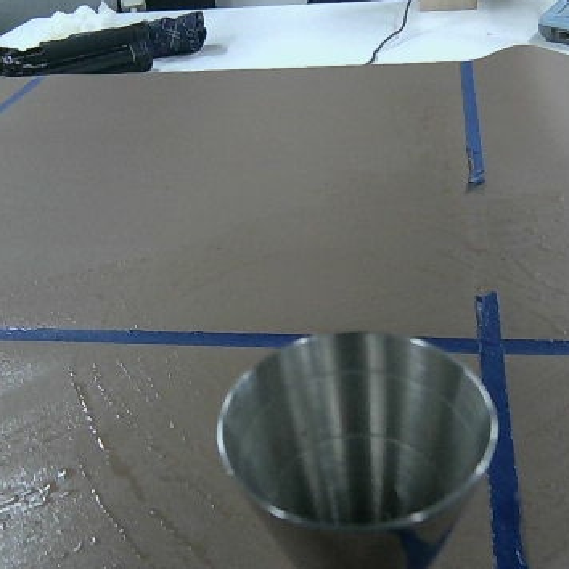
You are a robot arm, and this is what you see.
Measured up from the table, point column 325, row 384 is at 4 inches.
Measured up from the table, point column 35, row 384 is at 0 inches.
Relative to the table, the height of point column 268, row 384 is 4 inches.
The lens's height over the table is 8 inches.
